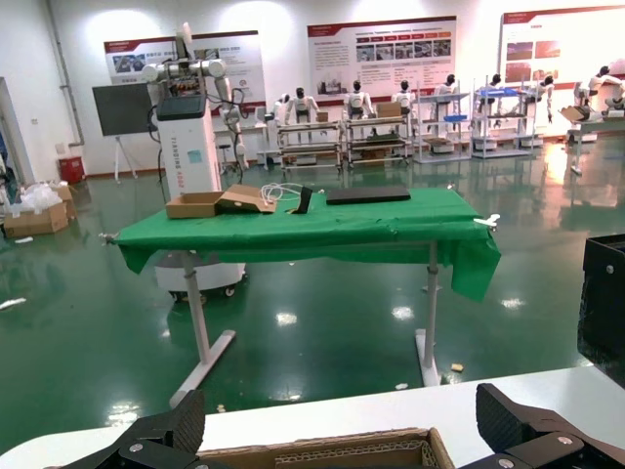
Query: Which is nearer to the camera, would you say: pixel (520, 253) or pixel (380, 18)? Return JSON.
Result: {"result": "pixel (520, 253)"}
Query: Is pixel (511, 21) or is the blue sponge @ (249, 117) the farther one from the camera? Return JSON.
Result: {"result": null}
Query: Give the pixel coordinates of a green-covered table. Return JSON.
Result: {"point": [303, 231]}
